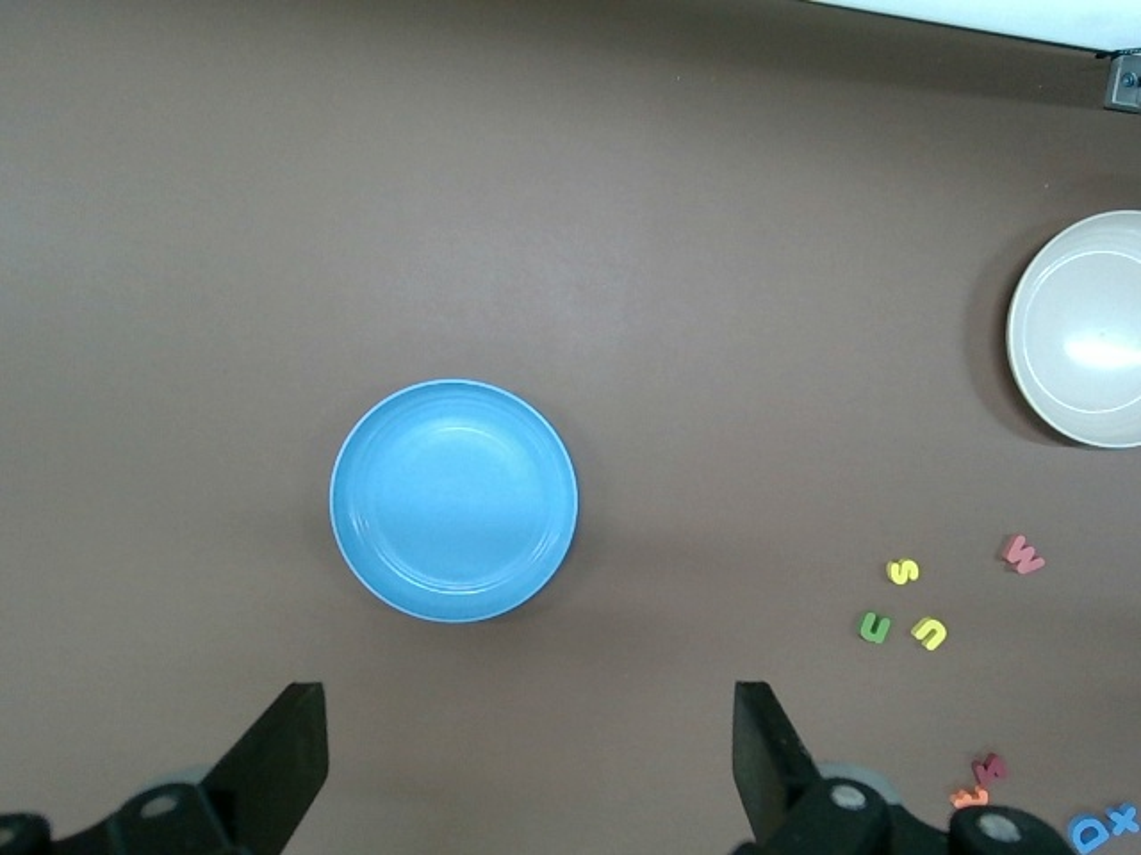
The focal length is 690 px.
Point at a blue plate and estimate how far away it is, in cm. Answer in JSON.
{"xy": [453, 490], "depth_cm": 57.3}
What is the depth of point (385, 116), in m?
0.55
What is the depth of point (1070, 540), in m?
0.61
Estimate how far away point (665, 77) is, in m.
0.56
